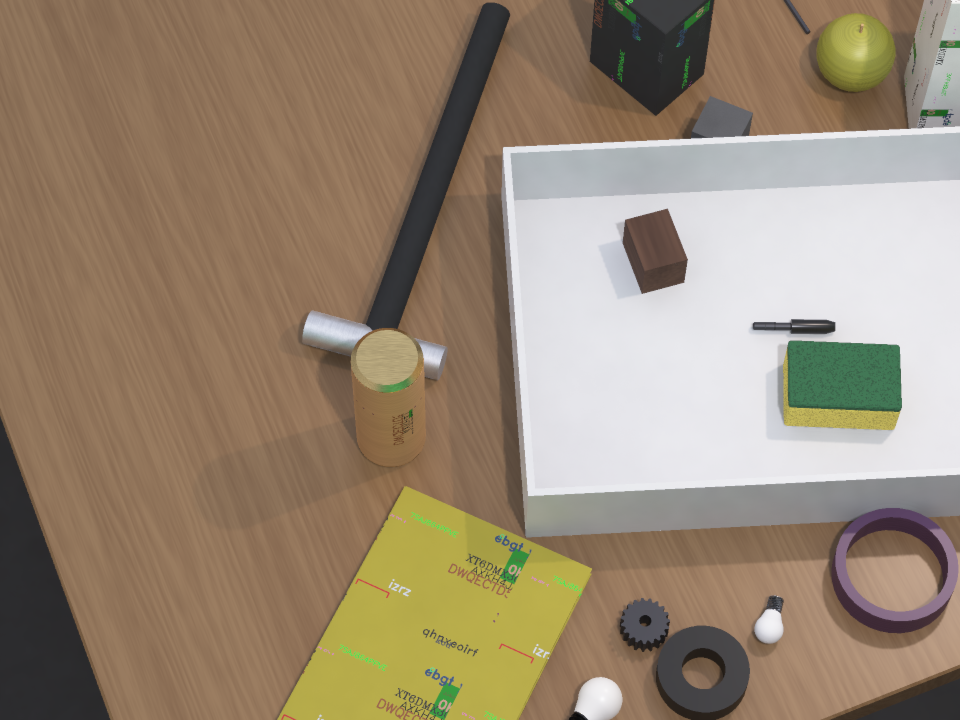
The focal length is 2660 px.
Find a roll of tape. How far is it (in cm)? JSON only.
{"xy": [710, 649], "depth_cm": 194.6}
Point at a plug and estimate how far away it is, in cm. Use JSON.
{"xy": [799, 326], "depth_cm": 207.6}
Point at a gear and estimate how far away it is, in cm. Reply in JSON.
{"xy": [641, 632], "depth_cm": 195.4}
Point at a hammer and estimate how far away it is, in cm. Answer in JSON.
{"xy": [422, 204], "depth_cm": 211.2}
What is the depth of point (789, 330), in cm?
208.7
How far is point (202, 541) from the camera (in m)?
2.004
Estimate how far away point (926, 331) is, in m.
2.087
